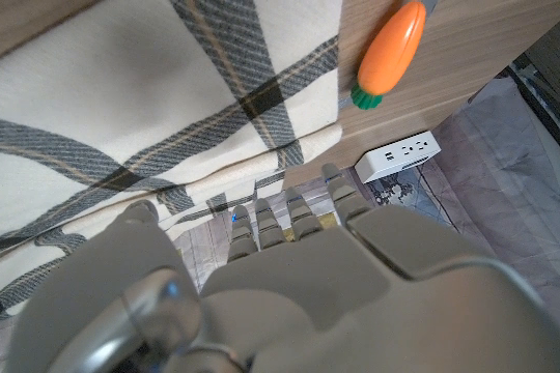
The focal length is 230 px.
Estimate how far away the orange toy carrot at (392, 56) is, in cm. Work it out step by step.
Physical size ≈ 3.4 cm
Edges: (371, 43), (407, 66)
Apparent size = √((407 - 371)² + (66 - 43)²) = 43 px
Distance = focal length · physical size / apparent size = 230 · 3.4 / 43 = 18.2 cm
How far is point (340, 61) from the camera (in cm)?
20.9
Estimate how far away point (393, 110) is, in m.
0.337
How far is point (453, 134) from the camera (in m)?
0.498
